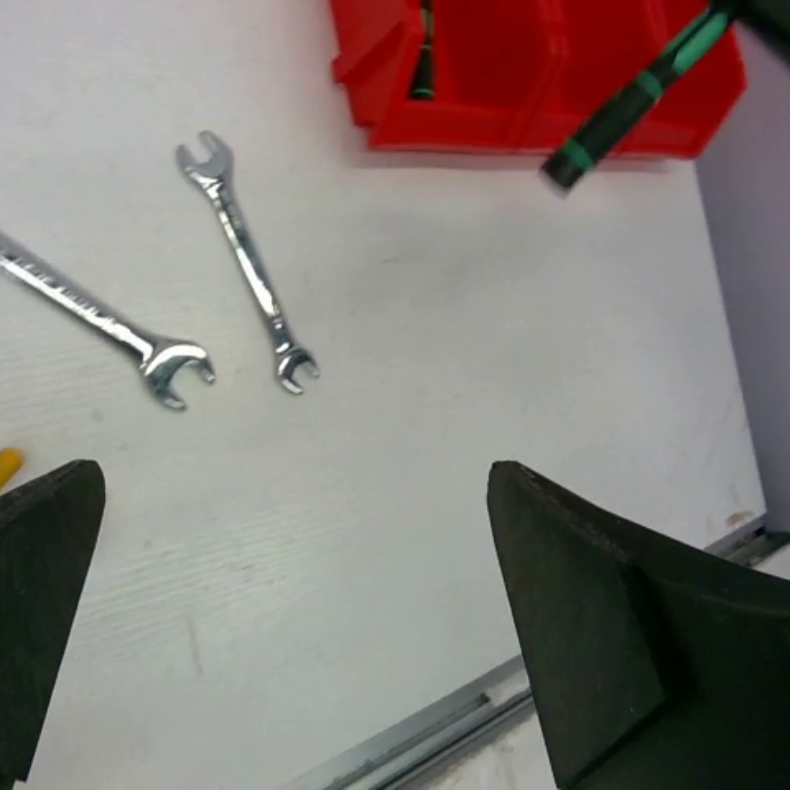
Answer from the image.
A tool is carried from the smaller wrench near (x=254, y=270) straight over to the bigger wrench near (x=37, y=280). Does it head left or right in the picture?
left
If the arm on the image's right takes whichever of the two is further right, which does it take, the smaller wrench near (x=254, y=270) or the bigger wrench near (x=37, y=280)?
the smaller wrench
